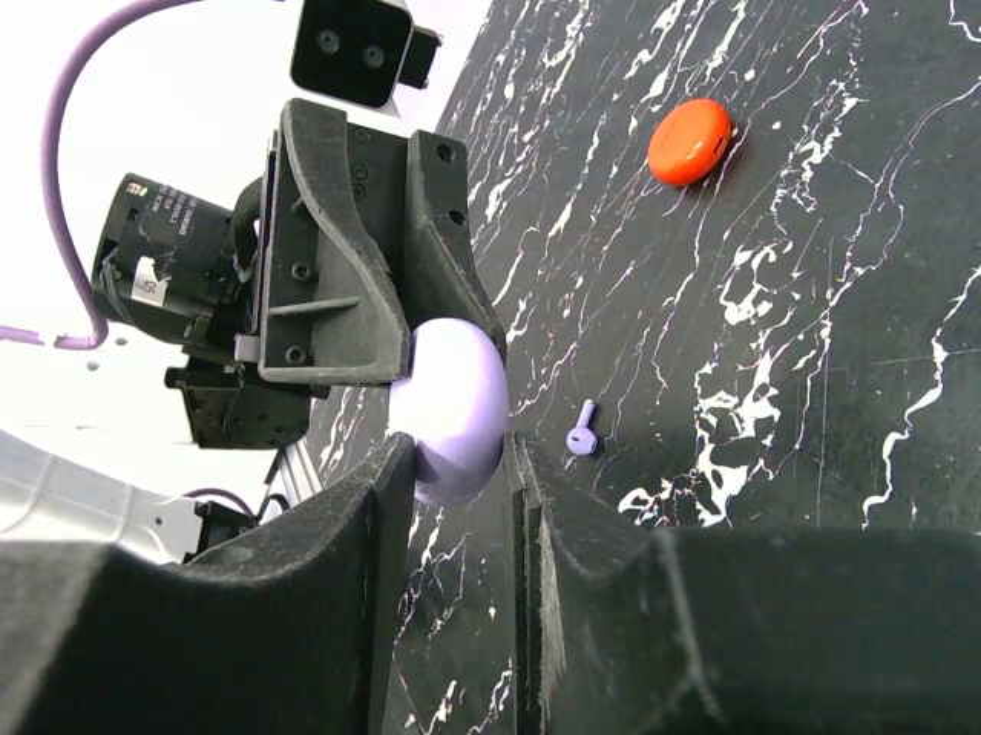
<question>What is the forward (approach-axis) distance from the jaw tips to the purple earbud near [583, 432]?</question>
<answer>The purple earbud near [583, 432]: 0.107m.</answer>
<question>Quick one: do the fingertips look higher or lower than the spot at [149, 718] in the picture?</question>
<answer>In the picture, the fingertips appear higher than the spot at [149, 718].</answer>
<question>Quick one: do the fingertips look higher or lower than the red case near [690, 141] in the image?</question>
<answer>The fingertips are lower in the image.</answer>
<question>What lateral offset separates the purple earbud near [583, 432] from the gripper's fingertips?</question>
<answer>Estimate: 0.061m right.</answer>
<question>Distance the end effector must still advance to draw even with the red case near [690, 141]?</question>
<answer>Approximately 0.224m.</answer>
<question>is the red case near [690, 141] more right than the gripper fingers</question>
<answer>yep</answer>
